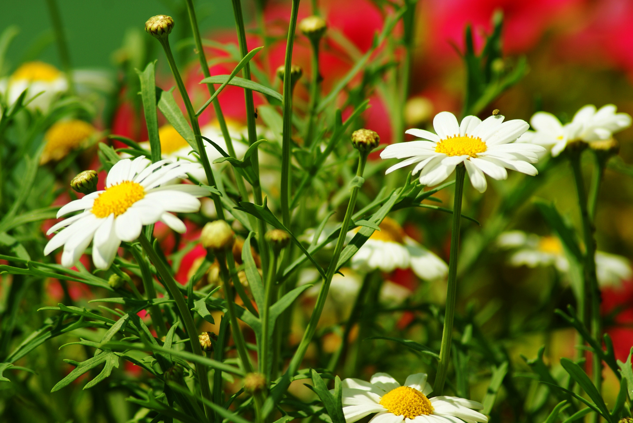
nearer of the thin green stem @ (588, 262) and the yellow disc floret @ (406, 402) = yellow disc floret
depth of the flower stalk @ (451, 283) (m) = 0.208
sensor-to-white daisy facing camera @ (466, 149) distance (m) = 0.209
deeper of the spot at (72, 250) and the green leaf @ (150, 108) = green leaf @ (150, 108)
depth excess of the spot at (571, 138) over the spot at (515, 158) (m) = 0.054
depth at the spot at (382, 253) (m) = 0.286
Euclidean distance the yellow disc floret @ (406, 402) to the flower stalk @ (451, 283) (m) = 0.032
